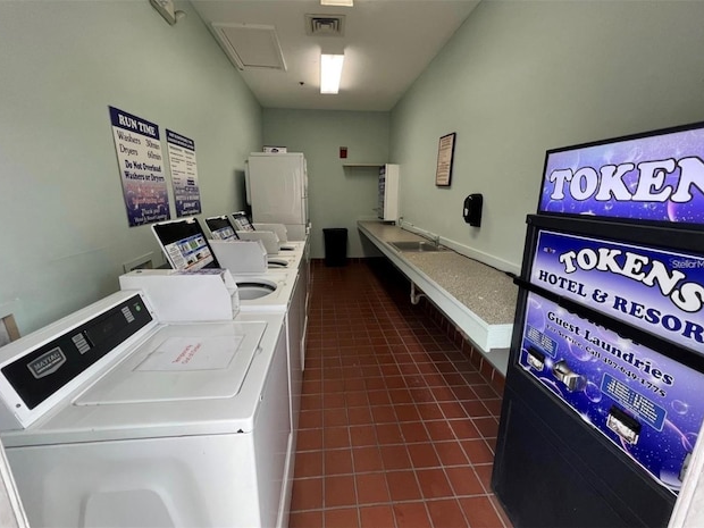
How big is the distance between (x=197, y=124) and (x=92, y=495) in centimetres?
258

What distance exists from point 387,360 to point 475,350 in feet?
2.48

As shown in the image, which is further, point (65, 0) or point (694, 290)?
point (65, 0)

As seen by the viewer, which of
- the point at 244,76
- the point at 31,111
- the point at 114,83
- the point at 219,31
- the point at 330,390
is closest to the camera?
the point at 31,111

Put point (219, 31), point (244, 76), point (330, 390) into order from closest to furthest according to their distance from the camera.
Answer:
point (330, 390)
point (219, 31)
point (244, 76)

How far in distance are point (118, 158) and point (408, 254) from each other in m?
2.13

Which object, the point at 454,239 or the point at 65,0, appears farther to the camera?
the point at 454,239

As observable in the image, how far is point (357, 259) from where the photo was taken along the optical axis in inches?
245

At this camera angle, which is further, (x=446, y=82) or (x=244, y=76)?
(x=244, y=76)

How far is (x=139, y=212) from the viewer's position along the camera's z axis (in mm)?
1685

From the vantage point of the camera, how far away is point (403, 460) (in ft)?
5.47

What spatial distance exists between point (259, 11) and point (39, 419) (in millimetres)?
3113

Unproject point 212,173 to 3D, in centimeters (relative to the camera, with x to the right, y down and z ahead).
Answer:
(-137, -90, 291)

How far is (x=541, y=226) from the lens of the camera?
3.50ft

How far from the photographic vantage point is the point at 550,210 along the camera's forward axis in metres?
1.06

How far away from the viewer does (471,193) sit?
256 cm

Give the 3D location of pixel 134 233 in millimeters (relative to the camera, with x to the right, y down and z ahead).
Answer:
(-1217, -172, 1648)

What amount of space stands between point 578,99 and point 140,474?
2304 millimetres

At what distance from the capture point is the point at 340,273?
17.7 feet

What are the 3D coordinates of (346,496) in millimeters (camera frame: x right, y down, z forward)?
(-25, 1157, 1468)

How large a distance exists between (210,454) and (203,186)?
247 centimetres

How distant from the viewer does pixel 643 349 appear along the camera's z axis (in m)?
0.78

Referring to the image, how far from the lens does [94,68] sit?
4.41 feet
